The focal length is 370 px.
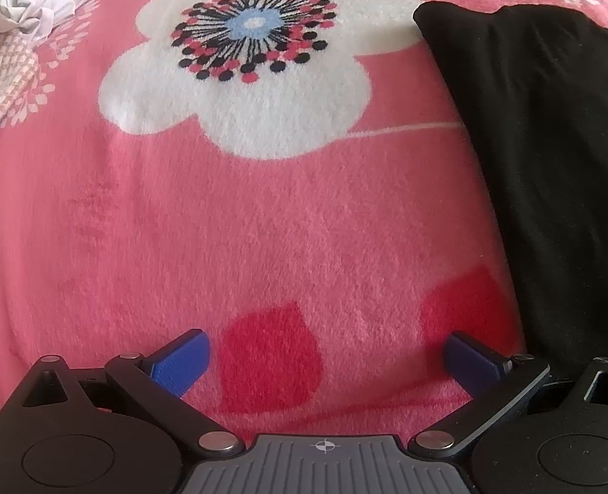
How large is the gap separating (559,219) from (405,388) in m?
0.10

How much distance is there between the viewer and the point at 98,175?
191 millimetres

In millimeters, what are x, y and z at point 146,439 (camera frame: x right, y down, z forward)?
(-31, 36, 58)

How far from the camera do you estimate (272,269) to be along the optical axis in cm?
16.1

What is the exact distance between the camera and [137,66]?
0.23 meters

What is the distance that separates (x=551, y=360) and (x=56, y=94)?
0.37 meters

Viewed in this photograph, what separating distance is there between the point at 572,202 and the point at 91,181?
260mm

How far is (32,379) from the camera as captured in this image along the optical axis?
0.07 m

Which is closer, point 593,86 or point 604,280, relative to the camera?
point 604,280

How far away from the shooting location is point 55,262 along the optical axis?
0.17m

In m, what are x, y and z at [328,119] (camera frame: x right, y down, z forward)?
(0.012, -0.068, 0.189)

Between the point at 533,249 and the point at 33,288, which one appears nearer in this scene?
the point at 533,249

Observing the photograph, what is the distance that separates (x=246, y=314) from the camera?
0.15 m

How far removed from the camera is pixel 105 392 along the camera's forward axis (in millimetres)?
84

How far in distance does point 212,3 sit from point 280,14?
0.07 metres

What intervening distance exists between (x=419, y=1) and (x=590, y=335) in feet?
0.82

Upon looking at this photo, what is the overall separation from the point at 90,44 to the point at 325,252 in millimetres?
296

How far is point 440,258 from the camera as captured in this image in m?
0.15

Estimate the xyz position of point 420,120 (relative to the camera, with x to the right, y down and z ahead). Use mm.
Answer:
(61, -68, 181)

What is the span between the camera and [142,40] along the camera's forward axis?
0.24 m
